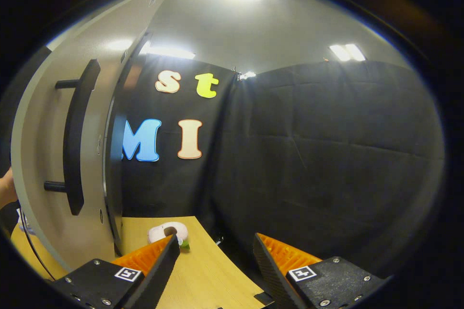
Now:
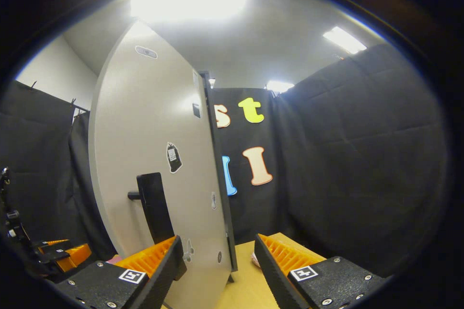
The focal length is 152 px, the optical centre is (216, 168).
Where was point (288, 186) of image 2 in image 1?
[217, 169]
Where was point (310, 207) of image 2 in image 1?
[233, 198]
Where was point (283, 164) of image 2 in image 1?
[218, 145]
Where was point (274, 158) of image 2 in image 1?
[211, 136]
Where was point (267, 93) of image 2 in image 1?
[232, 75]
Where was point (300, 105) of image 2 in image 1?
[257, 92]
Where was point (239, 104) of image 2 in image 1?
[196, 77]
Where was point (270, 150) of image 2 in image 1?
[208, 127]
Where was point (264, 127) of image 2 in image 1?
[212, 104]
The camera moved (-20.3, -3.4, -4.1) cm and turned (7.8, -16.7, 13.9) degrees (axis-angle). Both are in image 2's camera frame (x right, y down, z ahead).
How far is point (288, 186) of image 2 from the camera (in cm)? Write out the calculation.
In image 1: (217, 169)
Lens distortion: too large to triangulate
Estimated depth ≈ 96.5 cm
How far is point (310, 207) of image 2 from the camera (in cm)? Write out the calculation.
In image 1: (233, 198)
Lens distortion: too large to triangulate
Estimated depth ≈ 81.7 cm
